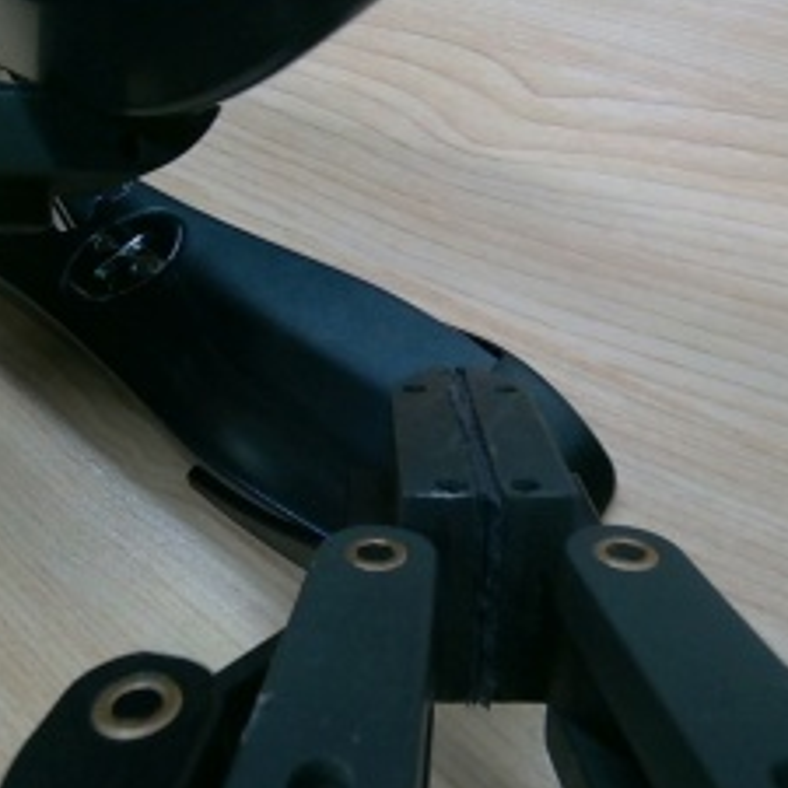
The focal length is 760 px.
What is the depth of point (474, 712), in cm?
10.8
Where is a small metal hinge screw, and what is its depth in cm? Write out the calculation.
Pixel: (120, 257)
Endpoints: (62, 279), (184, 235)
Span in the image = √((184 − 62)² + (279 − 235)²) = 130 px
Actual span ≈ 2.7 cm
Distance = focal length × actual span / span in the image = 760 × 2.7 / 130 = 15.8 cm
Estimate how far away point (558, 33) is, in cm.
21.7
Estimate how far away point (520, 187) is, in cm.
17.9
